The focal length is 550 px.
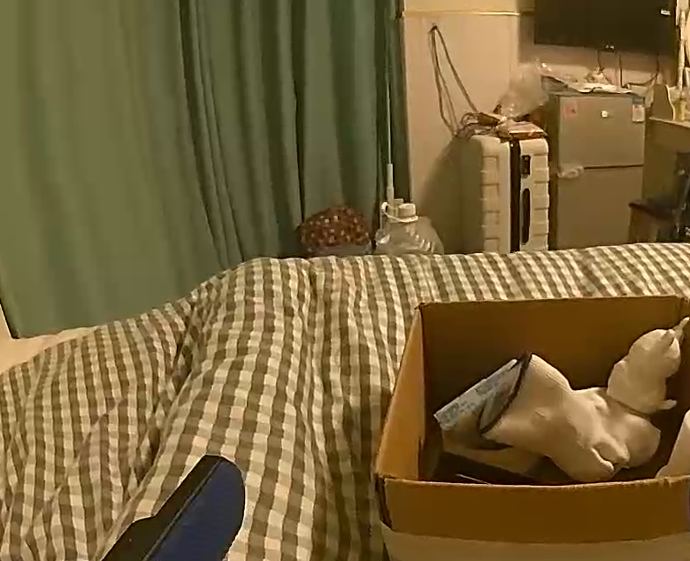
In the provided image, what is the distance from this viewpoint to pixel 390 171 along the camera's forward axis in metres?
2.382

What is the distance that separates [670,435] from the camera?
346 mm

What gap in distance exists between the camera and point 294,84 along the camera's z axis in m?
2.285

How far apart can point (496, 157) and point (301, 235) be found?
0.943 metres

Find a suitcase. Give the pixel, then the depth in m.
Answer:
[509,188], 1.936 m

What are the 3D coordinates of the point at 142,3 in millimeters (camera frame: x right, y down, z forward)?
(-727, -920, 1589)

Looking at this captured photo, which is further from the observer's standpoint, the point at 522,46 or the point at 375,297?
the point at 522,46

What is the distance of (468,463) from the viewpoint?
37.2 cm

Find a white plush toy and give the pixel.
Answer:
[641, 379]

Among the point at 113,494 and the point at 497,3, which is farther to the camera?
the point at 497,3

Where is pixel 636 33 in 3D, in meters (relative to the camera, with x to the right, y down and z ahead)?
(1.261, -1.164, 2.044)

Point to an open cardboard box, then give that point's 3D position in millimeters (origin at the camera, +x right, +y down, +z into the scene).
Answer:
(540, 511), at (94, 117, 244)

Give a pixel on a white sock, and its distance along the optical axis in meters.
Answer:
[557, 418], 0.332 meters

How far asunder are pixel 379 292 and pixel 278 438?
26.3 cm

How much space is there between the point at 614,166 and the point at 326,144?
124.4cm

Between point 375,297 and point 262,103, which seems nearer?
point 375,297

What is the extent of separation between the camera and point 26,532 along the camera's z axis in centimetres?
30.9

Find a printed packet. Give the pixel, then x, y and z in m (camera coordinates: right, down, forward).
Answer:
(478, 401), at (0.093, 0.086, 0.370)

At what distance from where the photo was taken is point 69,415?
17.57 inches

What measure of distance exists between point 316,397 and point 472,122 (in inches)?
77.50

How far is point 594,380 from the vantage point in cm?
40.3

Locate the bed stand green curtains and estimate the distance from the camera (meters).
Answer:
(177, 56), 2.090 meters

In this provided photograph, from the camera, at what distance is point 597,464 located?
0.322m
